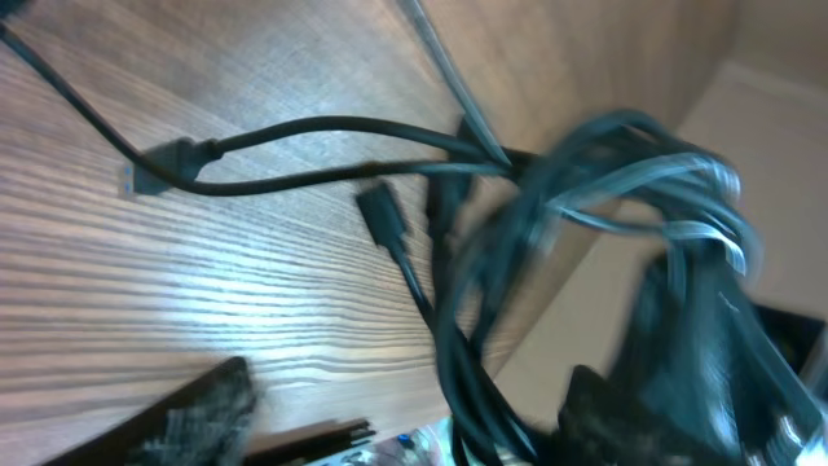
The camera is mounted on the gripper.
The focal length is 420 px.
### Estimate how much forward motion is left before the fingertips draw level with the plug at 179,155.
Something like 11.7 centimeters.

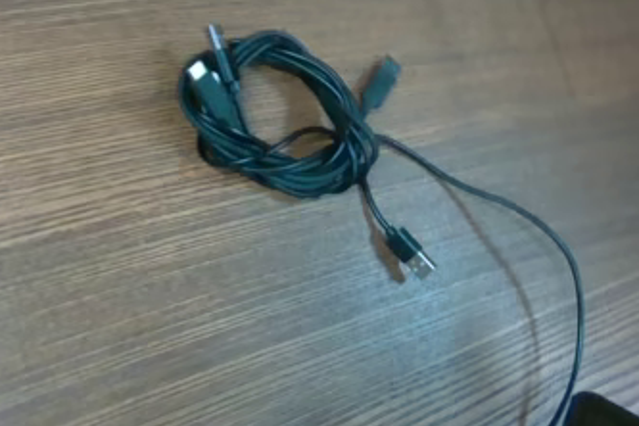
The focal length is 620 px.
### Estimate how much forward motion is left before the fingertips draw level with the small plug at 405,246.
Something like 21.9 centimeters.

